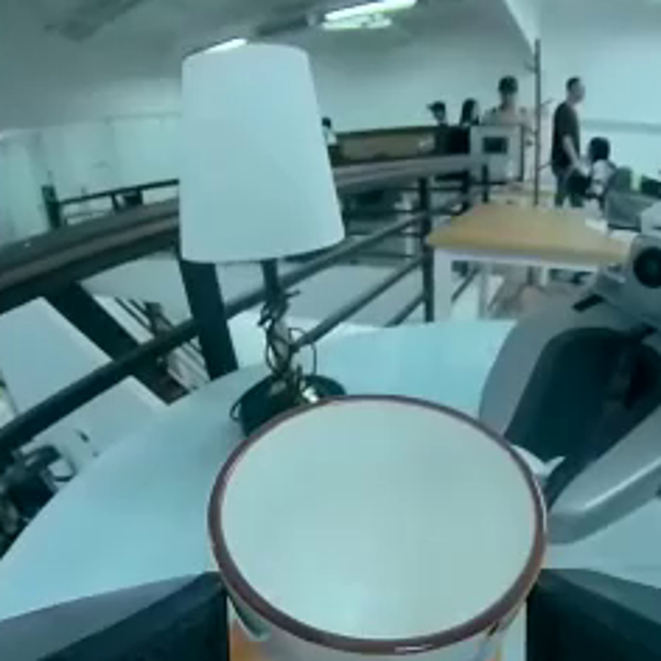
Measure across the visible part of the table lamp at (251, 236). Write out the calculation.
Physical span: about 14.4 cm
Opposite edges: (182, 251), (341, 218)
Span in pixels = sqrt((341 - 182)^2 + (251 - 218)^2) = 162 px
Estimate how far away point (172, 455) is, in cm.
44.1
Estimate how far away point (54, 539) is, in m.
0.331
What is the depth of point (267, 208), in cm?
33.0
